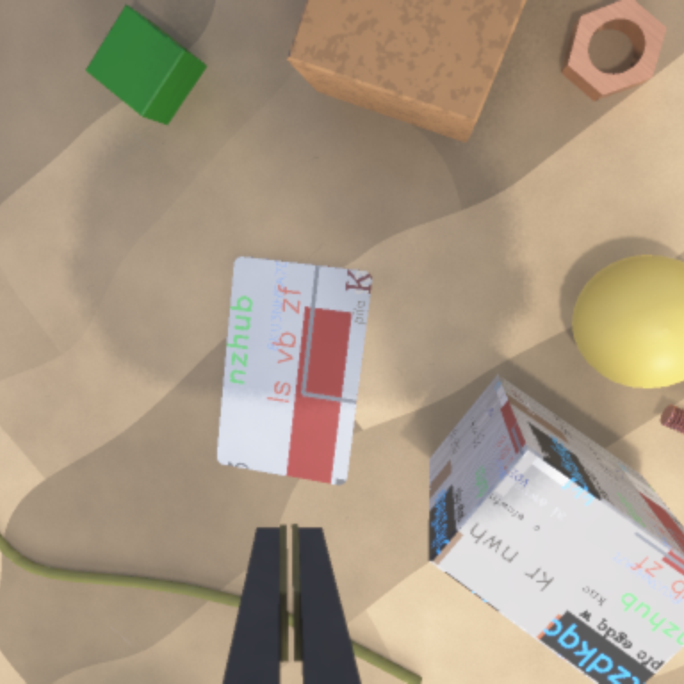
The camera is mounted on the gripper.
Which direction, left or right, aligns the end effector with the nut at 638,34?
right
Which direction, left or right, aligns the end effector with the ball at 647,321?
right
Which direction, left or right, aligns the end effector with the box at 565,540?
right
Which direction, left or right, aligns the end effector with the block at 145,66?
left
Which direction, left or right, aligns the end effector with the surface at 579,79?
right
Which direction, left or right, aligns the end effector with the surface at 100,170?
left
